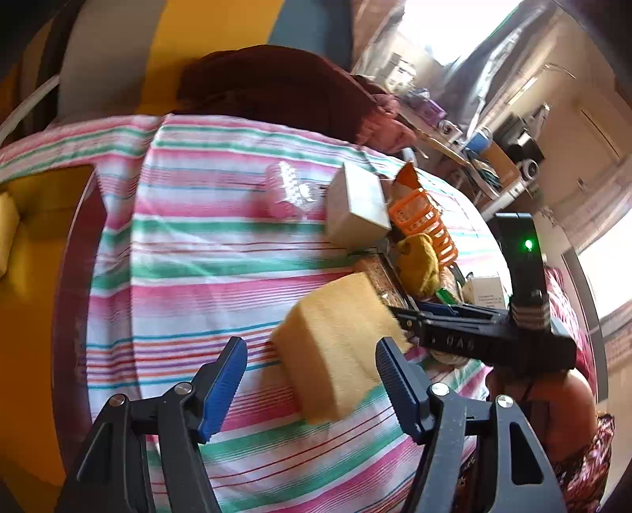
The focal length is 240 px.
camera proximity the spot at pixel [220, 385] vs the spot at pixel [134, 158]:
the spot at pixel [220, 385]
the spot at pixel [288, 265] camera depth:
0.22 m
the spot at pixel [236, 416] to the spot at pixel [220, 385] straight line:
0.08 m
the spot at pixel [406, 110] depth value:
0.92 m
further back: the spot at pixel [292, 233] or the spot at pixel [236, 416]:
the spot at pixel [292, 233]
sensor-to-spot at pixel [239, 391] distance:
0.15 m
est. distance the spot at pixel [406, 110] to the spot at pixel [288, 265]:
1.17 m
